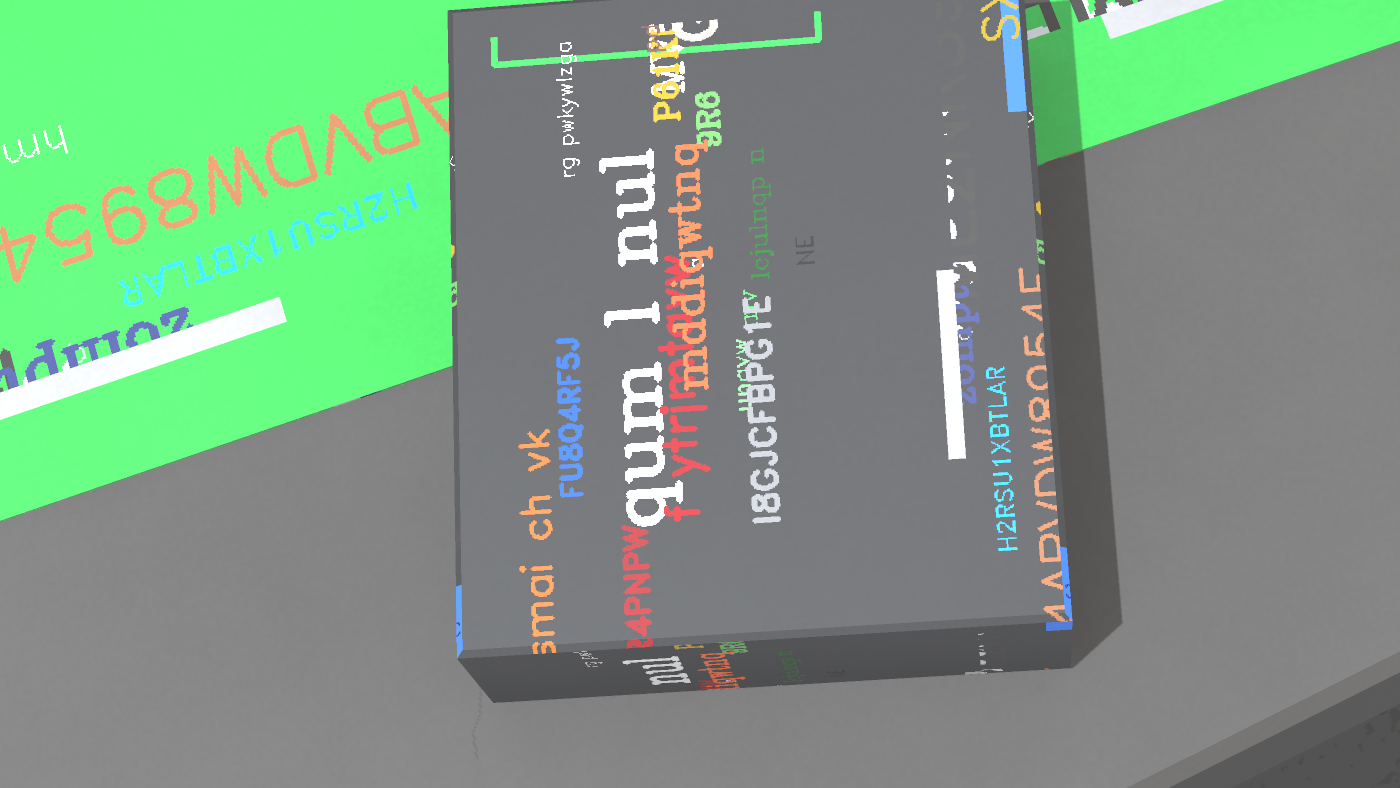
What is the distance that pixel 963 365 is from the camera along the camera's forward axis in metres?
0.364

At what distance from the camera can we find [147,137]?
1.358 feet

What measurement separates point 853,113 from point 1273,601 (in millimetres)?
79

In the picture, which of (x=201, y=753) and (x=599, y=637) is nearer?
(x=599, y=637)

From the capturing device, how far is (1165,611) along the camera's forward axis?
0.381m

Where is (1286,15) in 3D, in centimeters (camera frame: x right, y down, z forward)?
(7.6, -4.9, 40.2)

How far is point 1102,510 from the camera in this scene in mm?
385

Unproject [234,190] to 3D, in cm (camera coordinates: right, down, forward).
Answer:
(-6.2, -2.7, 41.0)

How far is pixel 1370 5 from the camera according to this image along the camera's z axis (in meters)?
0.401

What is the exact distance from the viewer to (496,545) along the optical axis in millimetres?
364

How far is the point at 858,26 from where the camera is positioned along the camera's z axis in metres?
0.379

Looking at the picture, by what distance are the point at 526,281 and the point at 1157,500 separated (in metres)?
0.083

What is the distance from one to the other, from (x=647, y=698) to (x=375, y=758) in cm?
3.5

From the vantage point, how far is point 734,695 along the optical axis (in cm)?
38.3

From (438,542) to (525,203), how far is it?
4.7cm

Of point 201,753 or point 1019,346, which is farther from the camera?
point 201,753
